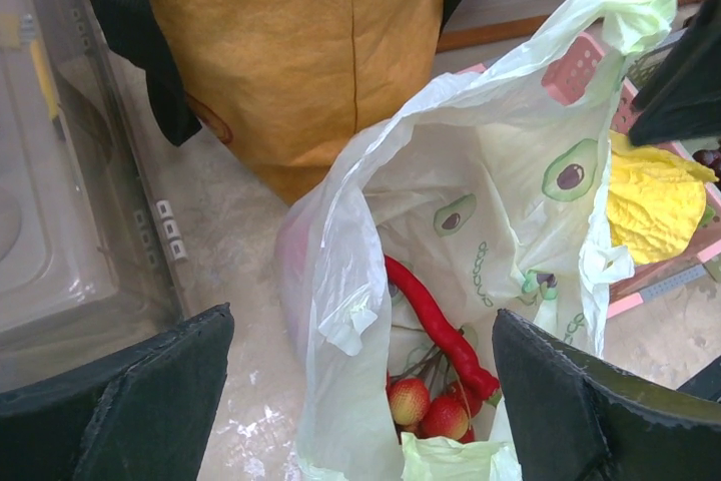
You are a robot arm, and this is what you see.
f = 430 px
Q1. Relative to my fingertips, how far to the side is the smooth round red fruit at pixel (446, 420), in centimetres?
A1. 6.0 cm to the right.

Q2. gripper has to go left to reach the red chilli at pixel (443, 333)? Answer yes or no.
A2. No.

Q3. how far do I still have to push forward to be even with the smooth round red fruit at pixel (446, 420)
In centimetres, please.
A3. 5.2 cm.

